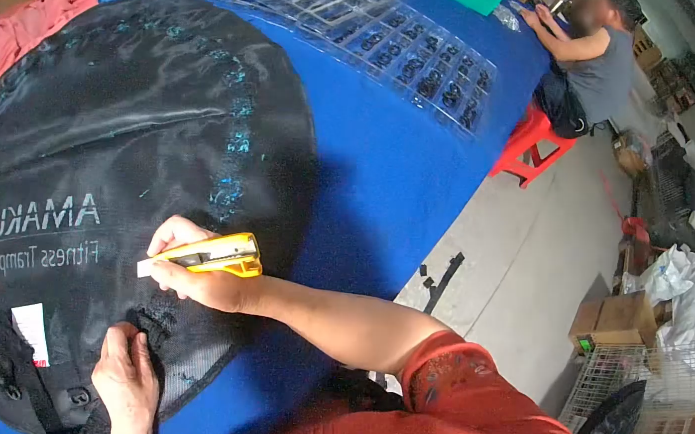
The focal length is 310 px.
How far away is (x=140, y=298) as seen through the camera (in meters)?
0.31

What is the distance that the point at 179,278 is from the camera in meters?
0.26

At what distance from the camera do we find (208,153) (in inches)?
15.77

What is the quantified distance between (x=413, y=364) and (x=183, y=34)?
688 millimetres

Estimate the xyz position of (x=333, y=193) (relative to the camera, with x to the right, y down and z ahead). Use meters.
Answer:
(-0.020, -0.034, 0.438)

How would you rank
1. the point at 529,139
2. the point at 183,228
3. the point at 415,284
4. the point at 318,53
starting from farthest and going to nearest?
the point at 529,139
the point at 415,284
the point at 318,53
the point at 183,228

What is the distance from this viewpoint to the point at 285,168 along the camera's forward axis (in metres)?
0.42

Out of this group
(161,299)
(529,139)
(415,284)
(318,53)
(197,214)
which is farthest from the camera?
(529,139)

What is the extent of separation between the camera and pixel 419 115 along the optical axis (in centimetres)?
55.1

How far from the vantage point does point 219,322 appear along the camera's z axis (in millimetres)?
338

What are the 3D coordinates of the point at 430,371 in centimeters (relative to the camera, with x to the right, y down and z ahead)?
(9.2, 16.5, 28.9)

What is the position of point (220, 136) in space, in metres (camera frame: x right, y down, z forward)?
(-0.186, -0.123, 0.412)

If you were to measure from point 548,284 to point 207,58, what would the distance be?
174.1cm

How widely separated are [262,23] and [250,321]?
1.901ft

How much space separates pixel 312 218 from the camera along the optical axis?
1.384 ft

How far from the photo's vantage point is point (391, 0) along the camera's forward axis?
62.0 centimetres

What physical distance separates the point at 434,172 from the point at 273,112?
0.29 meters

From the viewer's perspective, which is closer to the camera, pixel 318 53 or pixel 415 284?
pixel 318 53

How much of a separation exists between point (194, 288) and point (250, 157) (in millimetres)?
216

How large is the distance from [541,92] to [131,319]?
150.2 centimetres

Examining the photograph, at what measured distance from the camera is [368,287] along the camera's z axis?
1.413 feet

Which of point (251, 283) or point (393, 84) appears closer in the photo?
point (251, 283)

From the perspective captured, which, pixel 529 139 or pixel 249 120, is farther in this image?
pixel 529 139
